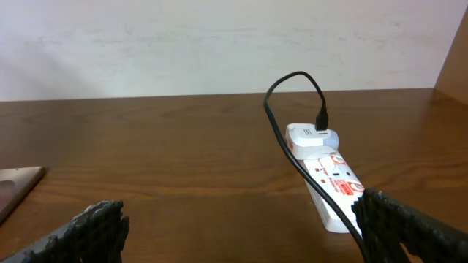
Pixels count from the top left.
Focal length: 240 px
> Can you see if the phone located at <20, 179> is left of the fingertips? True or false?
True
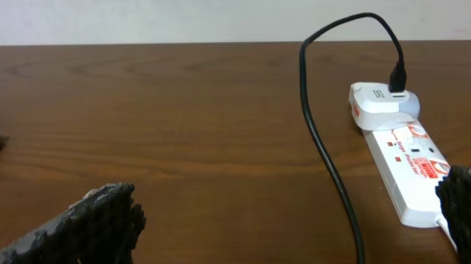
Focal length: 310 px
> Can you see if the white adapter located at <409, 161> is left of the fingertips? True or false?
False
